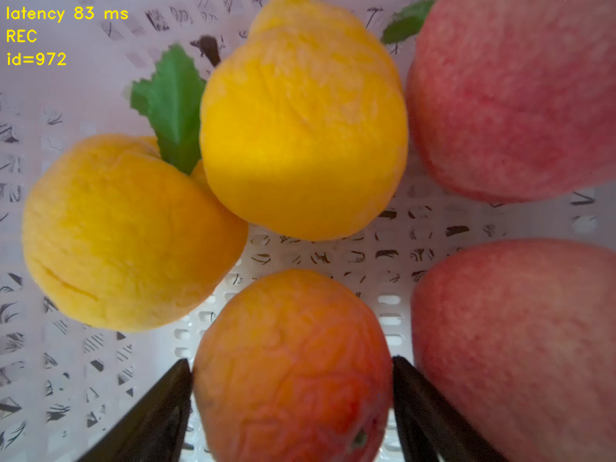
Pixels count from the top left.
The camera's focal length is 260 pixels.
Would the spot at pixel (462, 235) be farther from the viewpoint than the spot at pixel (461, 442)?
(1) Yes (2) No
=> 1
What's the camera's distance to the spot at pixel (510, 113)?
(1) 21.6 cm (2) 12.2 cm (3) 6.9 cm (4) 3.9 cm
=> 3
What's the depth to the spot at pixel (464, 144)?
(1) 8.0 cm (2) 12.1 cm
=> 1
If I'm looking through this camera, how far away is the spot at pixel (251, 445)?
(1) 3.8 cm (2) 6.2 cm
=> 2
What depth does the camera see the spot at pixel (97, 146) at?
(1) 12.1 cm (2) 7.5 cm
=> 2
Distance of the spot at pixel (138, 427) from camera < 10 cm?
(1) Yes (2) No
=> 1
